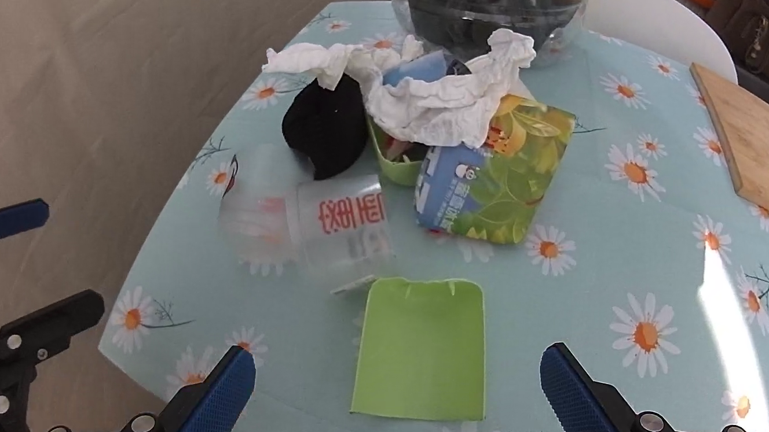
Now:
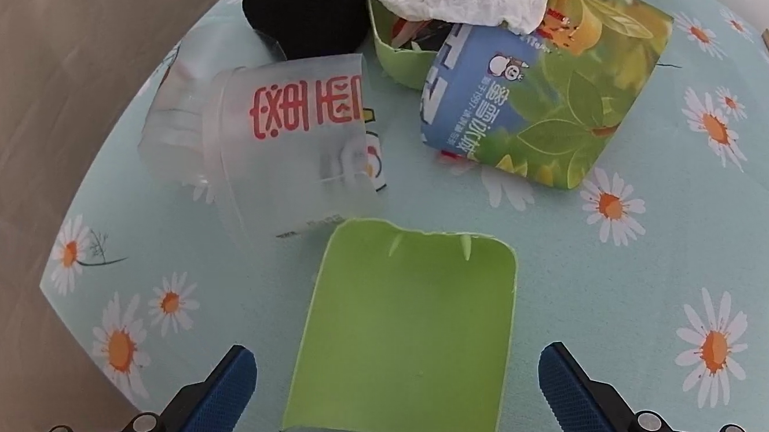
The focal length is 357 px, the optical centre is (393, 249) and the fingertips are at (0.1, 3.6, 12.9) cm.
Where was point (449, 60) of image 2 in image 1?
[430, 170]
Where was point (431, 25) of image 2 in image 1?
[415, 142]
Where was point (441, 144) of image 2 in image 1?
[429, 225]
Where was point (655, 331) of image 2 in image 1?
[592, 327]
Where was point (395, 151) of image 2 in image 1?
[398, 230]
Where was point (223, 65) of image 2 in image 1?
[274, 176]
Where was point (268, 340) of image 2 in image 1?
[324, 365]
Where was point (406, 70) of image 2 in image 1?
[400, 174]
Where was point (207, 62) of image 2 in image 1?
[260, 173]
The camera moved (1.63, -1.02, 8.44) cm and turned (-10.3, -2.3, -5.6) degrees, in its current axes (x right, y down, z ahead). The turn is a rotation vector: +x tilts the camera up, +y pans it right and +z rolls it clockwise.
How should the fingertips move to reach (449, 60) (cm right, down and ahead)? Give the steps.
Same point in image 1: (430, 170)
Lens distortion: too large to triangulate
Depth by eye ≈ 13.6 cm
Right of the camera ≈ 2.4 cm
Down from the camera ≈ -8.1 cm
From the fingertips = (right, down, depth) - fingertips = (2.4, -8.1, 13.6) - (0.1, 3.6, 12.9) = (2.3, -11.7, 0.7) cm
Between the fingers? no
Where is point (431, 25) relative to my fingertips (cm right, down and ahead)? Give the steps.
Same point in image 1: (415, 142)
Lens distortion: too large to triangulate
Depth by eye ≈ 14.6 cm
Right of the camera ≈ 1.8 cm
Down from the camera ≈ -10.7 cm
From the fingertips = (right, down, depth) - fingertips = (1.8, -10.7, 14.6) - (0.1, 3.6, 12.9) = (1.7, -14.3, 1.7) cm
Between the fingers? no
